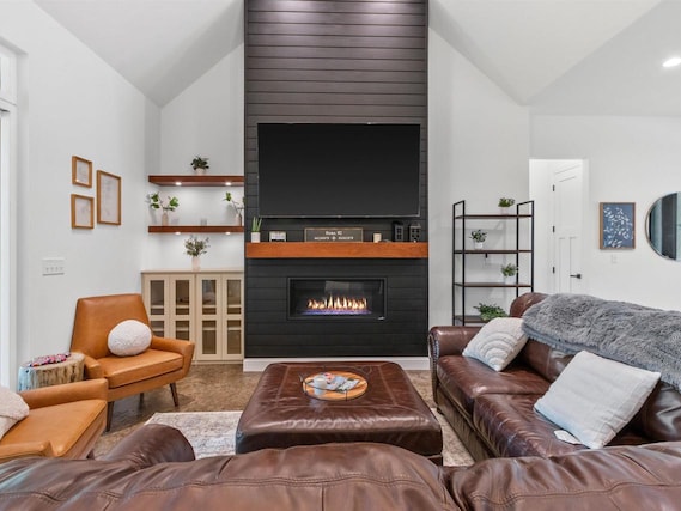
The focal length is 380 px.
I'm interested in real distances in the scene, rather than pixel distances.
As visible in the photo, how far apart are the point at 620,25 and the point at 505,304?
9.10 ft

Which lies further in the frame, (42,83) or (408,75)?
(408,75)

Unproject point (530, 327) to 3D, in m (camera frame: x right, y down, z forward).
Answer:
(1.23, 0.46, 2.48)

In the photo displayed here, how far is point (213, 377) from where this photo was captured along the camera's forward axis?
145 inches

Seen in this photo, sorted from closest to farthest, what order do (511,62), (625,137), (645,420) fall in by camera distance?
(645,420) < (511,62) < (625,137)

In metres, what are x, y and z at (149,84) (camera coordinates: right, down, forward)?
(-1.96, -1.76, 3.88)

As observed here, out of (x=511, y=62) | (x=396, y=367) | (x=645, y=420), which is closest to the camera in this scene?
(x=645, y=420)

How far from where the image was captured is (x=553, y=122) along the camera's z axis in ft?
15.9

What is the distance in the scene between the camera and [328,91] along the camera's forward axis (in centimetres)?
392

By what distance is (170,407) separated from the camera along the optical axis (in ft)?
9.78

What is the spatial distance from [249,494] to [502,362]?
231 cm

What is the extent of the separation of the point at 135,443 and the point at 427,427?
4.05 feet

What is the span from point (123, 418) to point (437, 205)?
3607 millimetres

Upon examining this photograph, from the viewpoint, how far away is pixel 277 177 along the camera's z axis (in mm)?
3823

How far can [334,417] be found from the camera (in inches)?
70.7

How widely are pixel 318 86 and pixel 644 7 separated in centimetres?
268

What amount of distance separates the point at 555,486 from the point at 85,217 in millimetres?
3573

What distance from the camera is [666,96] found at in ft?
14.1

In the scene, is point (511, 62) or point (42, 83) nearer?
point (42, 83)

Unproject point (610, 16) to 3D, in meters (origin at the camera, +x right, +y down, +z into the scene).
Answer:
(2.11, -1.87, 3.01)

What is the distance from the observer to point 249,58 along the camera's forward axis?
3866 mm

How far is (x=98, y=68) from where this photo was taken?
10.6 ft
